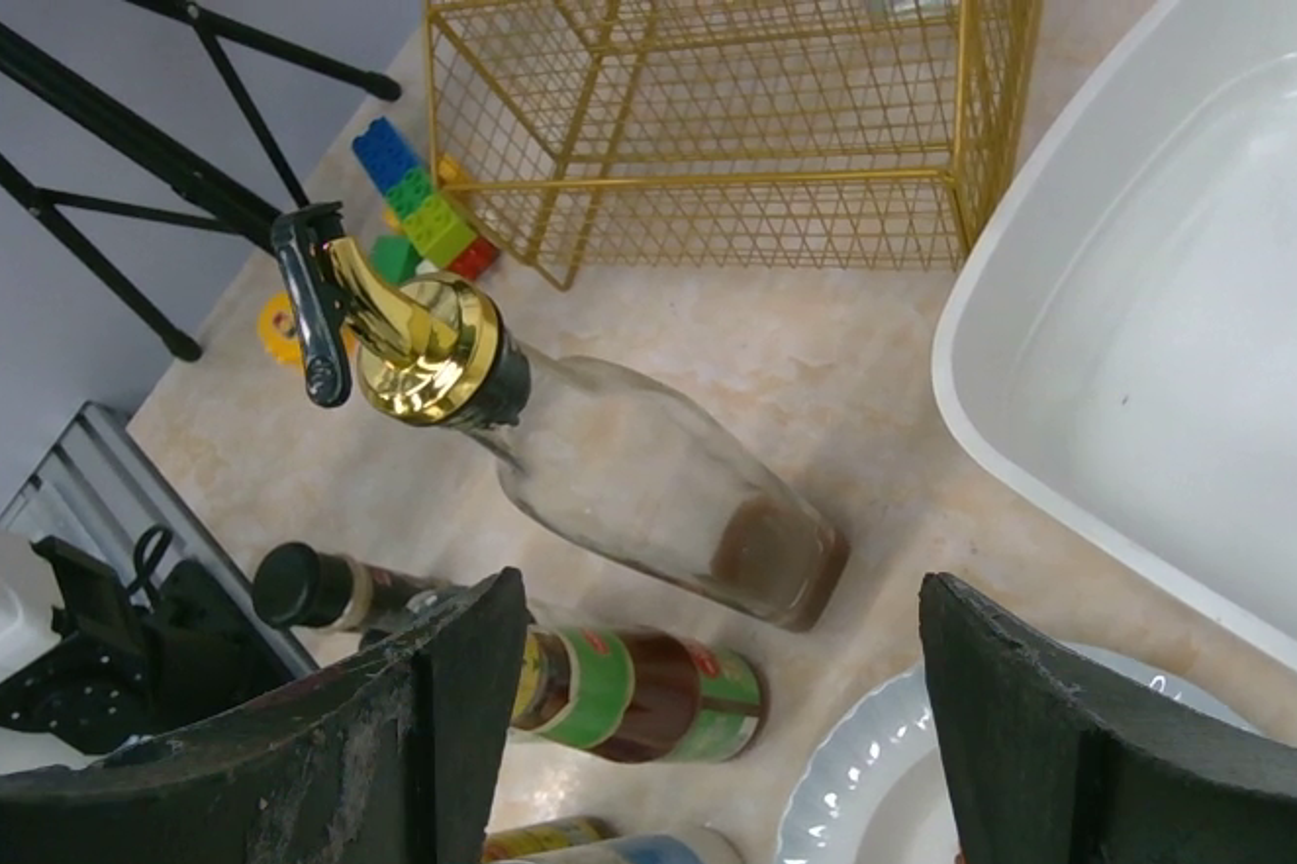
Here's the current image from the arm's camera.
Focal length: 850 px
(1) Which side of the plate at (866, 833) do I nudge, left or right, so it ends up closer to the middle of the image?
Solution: Right
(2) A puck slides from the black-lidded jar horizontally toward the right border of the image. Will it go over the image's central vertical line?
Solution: Yes
